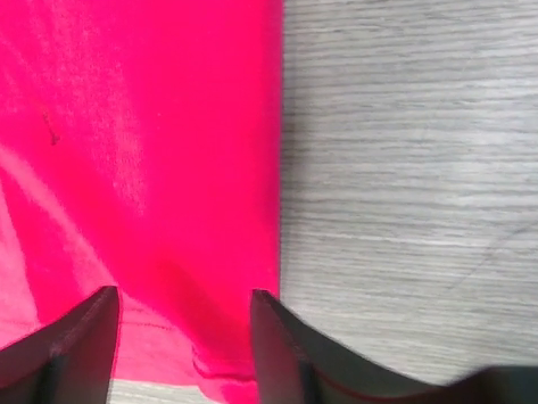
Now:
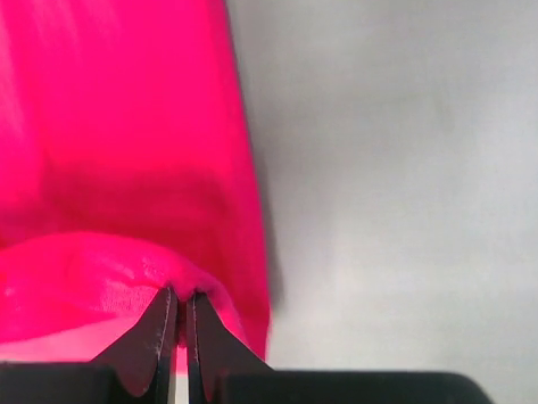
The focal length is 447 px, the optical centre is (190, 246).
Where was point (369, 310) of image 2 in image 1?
[446, 31]
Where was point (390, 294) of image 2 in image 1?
out of view
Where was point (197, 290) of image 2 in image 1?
on the gripper
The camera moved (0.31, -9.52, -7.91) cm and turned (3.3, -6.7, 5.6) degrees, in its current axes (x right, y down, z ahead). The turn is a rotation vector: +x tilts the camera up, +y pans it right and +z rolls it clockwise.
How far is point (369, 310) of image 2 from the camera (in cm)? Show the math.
Match in image 1: (446, 31)
Lens distortion: small
With the camera's turn undone = (446, 31) rotated by (-3.3, 6.7, -5.6) degrees = (489, 20)
Shift in y = 20 - 310 = -290 px
Pixels from centre = 20 - 246 = -226 px
Depth = (focal length · move down - pixels from centre · move ahead) / shift = (447 · (-9.52) - (-226) · (-7.91)) / (-290) = (-4255.44 - 1787.66) / (-290) = -6043.1 / (-290) = 20.8 cm
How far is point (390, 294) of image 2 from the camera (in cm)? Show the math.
Match in image 1: out of view, so can't triangulate
Estimated depth ≈ 20.0 cm
